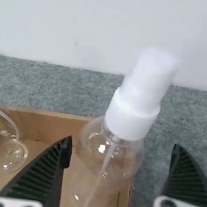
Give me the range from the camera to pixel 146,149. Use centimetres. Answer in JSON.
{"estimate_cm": 26.7}
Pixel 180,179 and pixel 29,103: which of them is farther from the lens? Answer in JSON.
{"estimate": "pixel 29,103"}
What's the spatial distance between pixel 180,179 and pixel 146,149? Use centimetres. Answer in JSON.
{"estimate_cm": 18.0}
